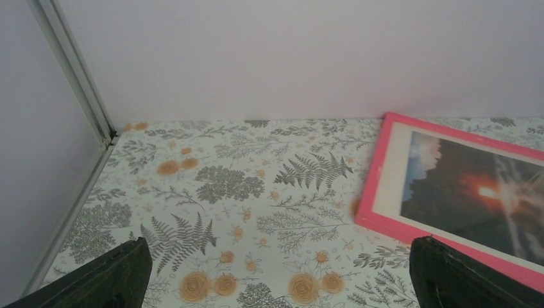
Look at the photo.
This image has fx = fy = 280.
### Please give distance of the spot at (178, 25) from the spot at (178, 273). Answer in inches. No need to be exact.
About 16 inches

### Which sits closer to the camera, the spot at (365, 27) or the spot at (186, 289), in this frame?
The spot at (186, 289)

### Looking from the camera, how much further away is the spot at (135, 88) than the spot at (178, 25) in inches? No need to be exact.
About 3 inches

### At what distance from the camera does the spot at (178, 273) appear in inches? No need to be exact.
About 15 inches

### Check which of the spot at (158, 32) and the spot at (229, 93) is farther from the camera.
The spot at (229, 93)

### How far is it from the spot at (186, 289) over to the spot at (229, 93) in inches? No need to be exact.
About 15 inches

